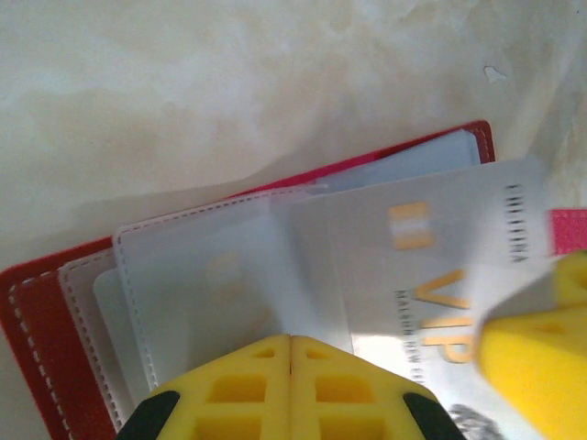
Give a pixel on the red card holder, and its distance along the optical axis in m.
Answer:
(41, 302), 0.071 m

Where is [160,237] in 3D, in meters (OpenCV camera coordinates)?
(-0.027, 0.003, 0.076)

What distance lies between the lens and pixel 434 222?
7.9cm

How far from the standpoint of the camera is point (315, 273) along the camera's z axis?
0.301 feet

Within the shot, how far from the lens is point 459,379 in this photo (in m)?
0.089

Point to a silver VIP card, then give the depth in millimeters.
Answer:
[431, 247], 80 millimeters

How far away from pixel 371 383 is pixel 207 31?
0.087 meters

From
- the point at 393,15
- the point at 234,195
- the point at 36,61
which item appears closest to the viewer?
the point at 36,61

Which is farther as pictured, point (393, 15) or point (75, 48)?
point (393, 15)

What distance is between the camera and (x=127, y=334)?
7.5cm

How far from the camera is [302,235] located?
0.090 meters

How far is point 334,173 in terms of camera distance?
0.356ft

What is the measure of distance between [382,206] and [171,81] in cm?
5.7

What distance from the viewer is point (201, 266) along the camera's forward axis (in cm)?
8.0

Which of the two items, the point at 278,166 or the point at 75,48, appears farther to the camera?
the point at 278,166

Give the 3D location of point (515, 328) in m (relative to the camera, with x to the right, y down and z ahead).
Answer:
(0.051, 0.024, 0.079)

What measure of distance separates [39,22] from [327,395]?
0.094m

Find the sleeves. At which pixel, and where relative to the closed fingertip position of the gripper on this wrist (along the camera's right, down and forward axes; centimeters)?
[202, 275], offset (-2.0, -2.3, -1.4)

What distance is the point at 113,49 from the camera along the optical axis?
0.077 meters
